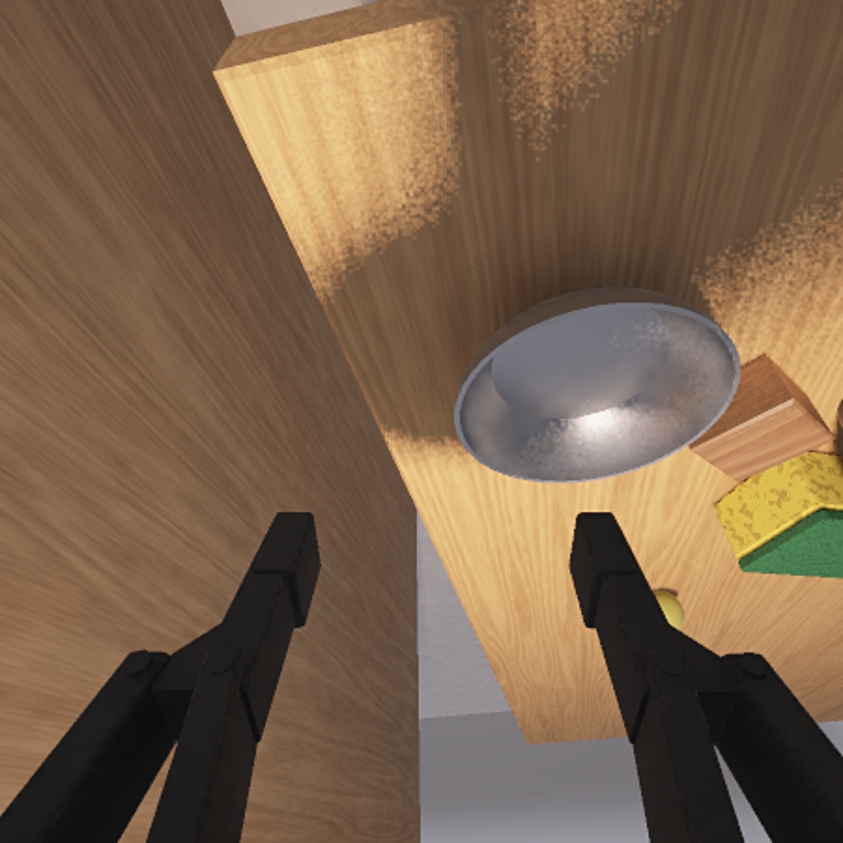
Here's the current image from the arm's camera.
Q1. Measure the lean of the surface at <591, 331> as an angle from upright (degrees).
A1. 90°

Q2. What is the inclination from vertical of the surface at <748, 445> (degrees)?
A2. 90°

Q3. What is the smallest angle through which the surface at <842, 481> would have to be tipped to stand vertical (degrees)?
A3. 0°

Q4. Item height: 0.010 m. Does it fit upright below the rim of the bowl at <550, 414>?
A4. Yes

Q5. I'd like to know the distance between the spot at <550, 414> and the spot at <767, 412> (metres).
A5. 0.077 m

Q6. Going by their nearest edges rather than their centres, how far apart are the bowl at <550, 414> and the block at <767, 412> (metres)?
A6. 0.012 m

